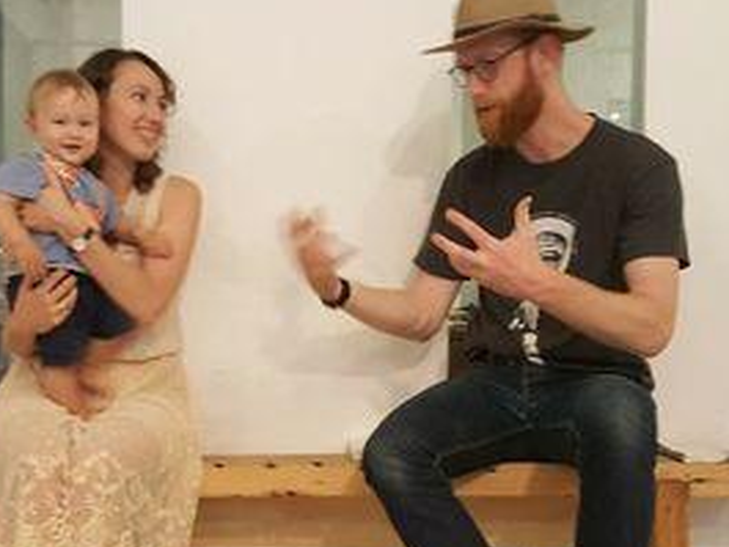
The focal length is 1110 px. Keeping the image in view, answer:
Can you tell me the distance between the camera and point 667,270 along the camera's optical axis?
205 centimetres

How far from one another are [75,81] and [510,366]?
3.39 ft

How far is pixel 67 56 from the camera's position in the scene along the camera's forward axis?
2.63 meters

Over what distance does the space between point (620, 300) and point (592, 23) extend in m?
0.95

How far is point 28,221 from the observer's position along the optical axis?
215 cm

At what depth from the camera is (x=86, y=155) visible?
224 centimetres

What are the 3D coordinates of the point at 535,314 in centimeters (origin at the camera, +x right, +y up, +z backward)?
(34, -8, -223)

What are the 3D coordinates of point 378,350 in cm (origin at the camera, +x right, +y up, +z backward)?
(3, -18, -256)

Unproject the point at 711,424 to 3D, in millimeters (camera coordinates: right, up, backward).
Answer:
(801, -351, -2556)

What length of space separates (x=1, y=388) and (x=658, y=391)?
146cm

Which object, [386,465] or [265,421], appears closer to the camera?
[386,465]

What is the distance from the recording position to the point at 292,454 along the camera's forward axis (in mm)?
2504

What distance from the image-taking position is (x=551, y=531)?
8.14ft

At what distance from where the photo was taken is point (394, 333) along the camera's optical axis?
2.36 m

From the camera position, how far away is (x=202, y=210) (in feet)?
8.37

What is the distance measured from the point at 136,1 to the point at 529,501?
4.76 feet

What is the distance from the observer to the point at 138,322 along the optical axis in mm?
2261

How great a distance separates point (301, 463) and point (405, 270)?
0.54 meters

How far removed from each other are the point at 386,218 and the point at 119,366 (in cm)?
71

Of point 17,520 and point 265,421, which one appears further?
point 265,421

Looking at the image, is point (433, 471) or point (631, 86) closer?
point (433, 471)
